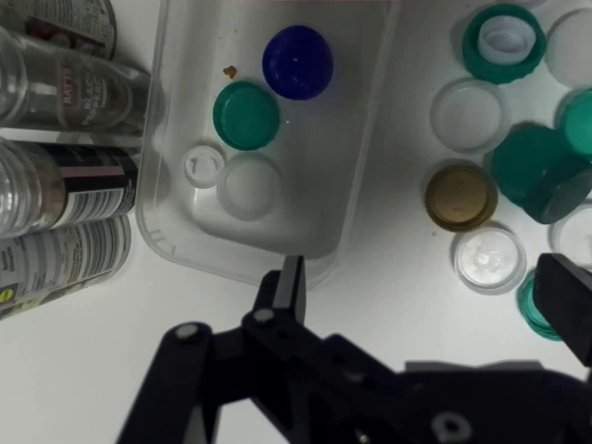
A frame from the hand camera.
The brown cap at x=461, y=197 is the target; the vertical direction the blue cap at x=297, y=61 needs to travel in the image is down.
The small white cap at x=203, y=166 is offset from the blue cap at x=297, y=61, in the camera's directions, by 0.061 metres to the left, 0.058 metres down and 0.020 metres forward.
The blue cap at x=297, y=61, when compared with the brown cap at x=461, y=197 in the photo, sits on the left.
